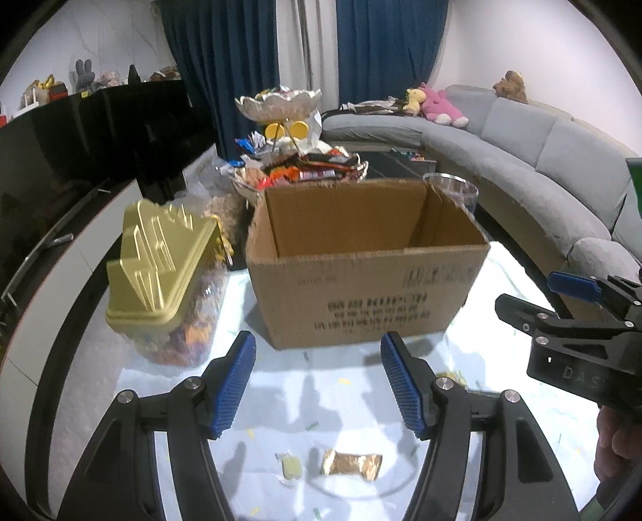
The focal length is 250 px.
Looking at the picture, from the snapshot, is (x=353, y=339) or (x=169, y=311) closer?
(x=169, y=311)

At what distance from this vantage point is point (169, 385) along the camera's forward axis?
256 mm

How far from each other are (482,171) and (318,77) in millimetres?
1842

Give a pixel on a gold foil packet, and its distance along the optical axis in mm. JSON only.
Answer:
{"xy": [352, 466], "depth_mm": 184}

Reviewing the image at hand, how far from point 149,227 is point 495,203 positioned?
1320 millimetres

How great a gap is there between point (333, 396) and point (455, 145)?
152.9 cm

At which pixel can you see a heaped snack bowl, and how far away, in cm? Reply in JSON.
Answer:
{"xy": [301, 168], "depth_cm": 44.1}

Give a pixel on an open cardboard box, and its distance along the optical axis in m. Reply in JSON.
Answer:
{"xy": [361, 297], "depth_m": 0.229}

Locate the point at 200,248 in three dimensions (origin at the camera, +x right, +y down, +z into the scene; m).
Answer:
(-0.156, -0.032, 0.301)

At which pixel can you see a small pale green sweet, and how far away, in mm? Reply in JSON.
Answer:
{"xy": [290, 467], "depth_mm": 185}

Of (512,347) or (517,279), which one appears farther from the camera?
(517,279)

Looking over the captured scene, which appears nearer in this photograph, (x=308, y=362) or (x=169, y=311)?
(x=169, y=311)

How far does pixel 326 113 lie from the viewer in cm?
192.5

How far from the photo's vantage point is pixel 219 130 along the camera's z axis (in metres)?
2.074

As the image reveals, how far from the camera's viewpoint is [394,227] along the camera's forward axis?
347mm

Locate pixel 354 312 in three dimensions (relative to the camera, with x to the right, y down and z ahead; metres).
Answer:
(0.037, 0.040, 0.246)

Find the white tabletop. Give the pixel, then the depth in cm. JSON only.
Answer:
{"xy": [161, 385], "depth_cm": 25.4}

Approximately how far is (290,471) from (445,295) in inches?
9.52

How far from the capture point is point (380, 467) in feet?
0.593

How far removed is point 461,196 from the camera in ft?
0.995

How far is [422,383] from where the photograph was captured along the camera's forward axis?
7.7 centimetres

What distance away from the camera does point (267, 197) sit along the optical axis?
30.4 centimetres
